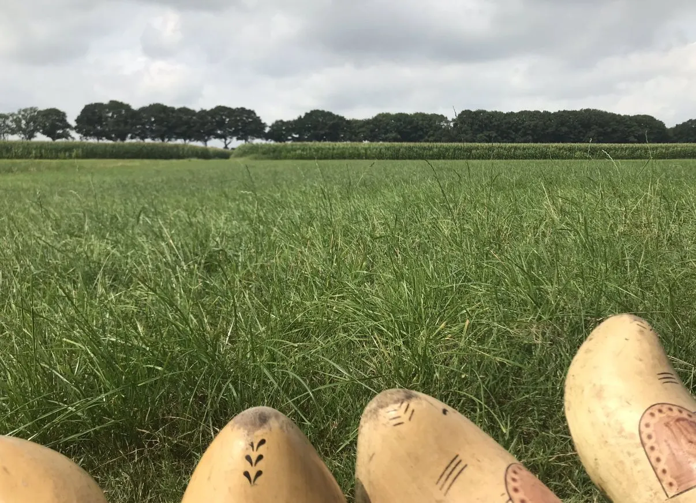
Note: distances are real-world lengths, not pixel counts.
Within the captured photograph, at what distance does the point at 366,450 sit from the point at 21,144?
1547 inches

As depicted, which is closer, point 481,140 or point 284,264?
point 284,264

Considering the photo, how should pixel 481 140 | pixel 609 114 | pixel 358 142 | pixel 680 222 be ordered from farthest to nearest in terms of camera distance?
pixel 358 142 > pixel 609 114 > pixel 481 140 > pixel 680 222

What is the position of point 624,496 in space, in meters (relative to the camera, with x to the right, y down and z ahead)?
(0.70, 0.62, 1.08)

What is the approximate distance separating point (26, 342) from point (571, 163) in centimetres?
412

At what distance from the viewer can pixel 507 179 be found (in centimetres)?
383

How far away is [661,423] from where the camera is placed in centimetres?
108

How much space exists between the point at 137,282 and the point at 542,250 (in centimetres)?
194

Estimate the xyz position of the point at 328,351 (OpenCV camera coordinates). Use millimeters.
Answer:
(-74, 381, 1632)

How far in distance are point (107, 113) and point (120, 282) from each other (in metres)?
80.6

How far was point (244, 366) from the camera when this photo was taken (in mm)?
1489

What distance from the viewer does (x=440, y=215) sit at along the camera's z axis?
271cm

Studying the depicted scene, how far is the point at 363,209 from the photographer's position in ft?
10.5

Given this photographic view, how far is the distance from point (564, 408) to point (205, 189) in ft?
23.2

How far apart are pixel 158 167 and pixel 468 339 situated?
2599 cm

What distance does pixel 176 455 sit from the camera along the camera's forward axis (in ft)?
4.55

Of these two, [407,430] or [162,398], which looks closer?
[407,430]

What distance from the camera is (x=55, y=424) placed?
1.33 meters

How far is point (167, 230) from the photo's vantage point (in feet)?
9.69

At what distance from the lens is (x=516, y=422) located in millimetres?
1418

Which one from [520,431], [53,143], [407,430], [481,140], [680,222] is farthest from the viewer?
[53,143]

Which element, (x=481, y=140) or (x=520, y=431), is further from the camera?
(x=481, y=140)

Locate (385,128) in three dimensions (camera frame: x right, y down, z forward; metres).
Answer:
(3.11, -10.26, 35.69)
